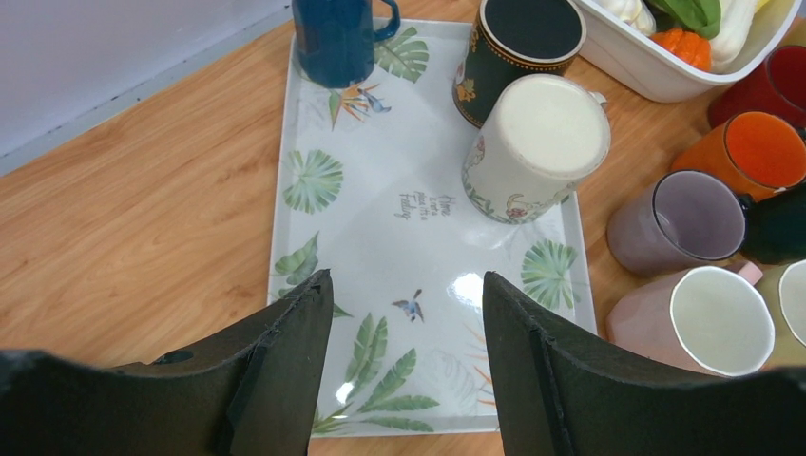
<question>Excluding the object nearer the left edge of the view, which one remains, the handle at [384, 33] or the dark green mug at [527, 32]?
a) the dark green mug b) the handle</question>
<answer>a</answer>
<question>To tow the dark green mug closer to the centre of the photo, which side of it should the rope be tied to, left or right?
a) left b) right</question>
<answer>a</answer>
